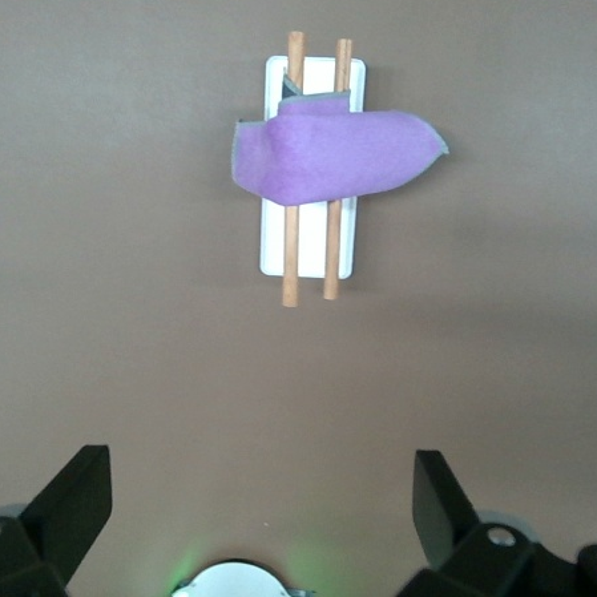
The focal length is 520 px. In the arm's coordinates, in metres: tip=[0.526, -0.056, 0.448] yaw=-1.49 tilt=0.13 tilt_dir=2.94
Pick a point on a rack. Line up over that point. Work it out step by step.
Rack: pixel (309, 243)
Where the gripper would land: (298, 275)
Error right in the picture ≈ 0.010 m
Error up in the picture ≈ 0.018 m
Picture right, in the arm's axes = (cos(yaw), sin(yaw)) = (cos(-1.49), sin(-1.49)) = (0.081, -0.997)
Picture up, in the arm's axes = (-sin(yaw), cos(yaw)) = (0.997, 0.081)
Move = error right * picture right + error up * picture up = 0.010 * (0.081, -0.997) + 0.018 * (0.997, 0.081) = (0.019, -0.009) m
Target = tip + move = (0.526, -0.056) + (0.019, -0.009) = (0.545, -0.065) m
Distance to move = sqrt(0.019^2 + (-0.009)^2) = 0.021 m
Lined up to begin with (within 0.02 m)? 0.021 >= 0.02, so no
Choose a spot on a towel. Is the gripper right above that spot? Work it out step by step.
Towel: pixel (333, 157)
Where the gripper would land: (298, 275)
Error right in the picture ≈ 0.033 m
Error up in the picture ≈ 0.109 m
Picture right, in the arm's axes = (cos(yaw), sin(yaw)) = (cos(-1.49), sin(-1.49)) = (0.081, -0.997)
Picture up, in the arm's axes = (-sin(yaw), cos(yaw)) = (0.997, 0.081)
Move = error right * picture right + error up * picture up = 0.033 * (0.081, -0.997) + 0.109 * (0.997, 0.081) = (0.111, -0.024) m
Target = tip + move = (0.526, -0.056) + (0.111, -0.024) = (0.637, -0.080) m
Distance to move = sqrt(0.111^2 + (-0.024)^2) = 0.114 m
Lined up (within 0.02 m)? 0.114 >= 0.02, so no
